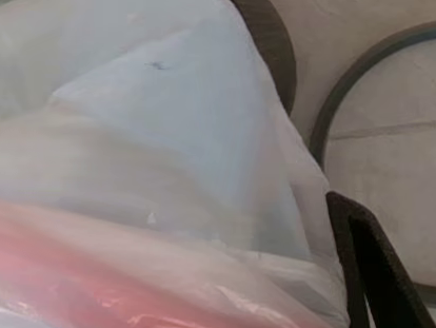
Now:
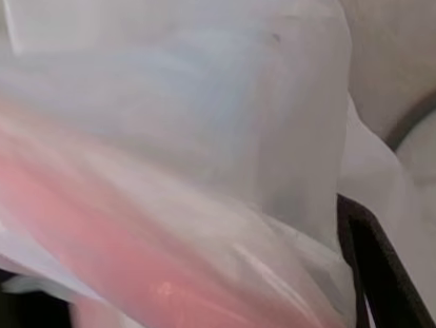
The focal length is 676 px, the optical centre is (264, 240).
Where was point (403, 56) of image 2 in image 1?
[352, 5]
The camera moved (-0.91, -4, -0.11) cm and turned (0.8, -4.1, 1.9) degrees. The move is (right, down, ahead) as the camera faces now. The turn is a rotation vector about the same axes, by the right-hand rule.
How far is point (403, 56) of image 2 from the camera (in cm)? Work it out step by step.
Same point in image 1: (352, 5)
Lens distortion: small
With the camera's turn undone = (352, 5) rotated by (-0.8, 4.1, -1.9) degrees = (393, 9)
Disparity in y = 9 - 56 = -47 px
Pixels from centre = 9 - 240 = -231 px
Depth = (focal length · move down - pixels from centre · move ahead) / disparity = (676 · (-4) - (-231) · (-0.11)) / (-47) = (-2704 - 25.41) / (-47) = -2729.41 / (-47) = 58.1 cm
